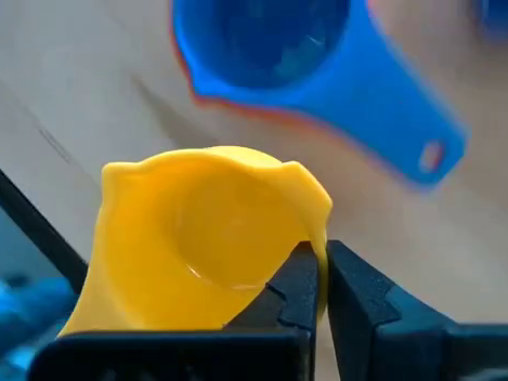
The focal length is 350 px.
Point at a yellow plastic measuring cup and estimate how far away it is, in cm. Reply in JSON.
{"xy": [210, 211], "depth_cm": 12.7}
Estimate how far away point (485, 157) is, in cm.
18.2
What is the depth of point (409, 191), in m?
0.193
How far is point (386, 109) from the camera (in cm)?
13.9
